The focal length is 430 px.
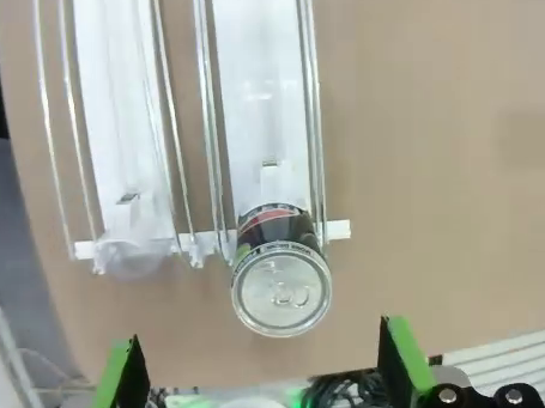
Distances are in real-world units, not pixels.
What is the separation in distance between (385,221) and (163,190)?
19.4cm

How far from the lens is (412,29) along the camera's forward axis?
0.329 metres

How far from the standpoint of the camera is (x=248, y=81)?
331 millimetres

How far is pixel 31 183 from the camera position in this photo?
35.8 cm

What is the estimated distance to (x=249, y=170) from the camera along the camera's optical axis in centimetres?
35.0

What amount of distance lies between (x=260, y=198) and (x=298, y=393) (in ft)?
1.177

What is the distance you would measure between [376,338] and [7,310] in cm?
147.8

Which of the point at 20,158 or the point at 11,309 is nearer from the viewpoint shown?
the point at 20,158

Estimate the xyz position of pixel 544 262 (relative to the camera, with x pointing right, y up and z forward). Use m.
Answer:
(0.289, -0.062, 0.397)

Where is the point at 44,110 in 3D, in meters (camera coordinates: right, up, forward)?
(-0.197, 0.082, 0.338)

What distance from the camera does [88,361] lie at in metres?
0.420

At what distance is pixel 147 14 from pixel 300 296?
244mm

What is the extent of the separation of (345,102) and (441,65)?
0.299ft

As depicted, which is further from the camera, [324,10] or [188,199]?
[188,199]

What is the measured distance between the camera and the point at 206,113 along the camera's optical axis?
0.340 m

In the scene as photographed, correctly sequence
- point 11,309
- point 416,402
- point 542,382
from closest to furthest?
point 416,402 < point 542,382 < point 11,309

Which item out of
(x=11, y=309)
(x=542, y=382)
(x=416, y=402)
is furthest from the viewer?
(x=11, y=309)

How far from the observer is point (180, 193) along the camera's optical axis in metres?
0.360

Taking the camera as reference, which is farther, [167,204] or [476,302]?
[476,302]

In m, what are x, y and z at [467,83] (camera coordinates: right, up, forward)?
(0.171, 0.104, 0.343)

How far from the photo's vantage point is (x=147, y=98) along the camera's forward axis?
0.334 metres

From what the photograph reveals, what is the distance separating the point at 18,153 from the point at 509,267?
0.489 meters

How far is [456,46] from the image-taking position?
333mm
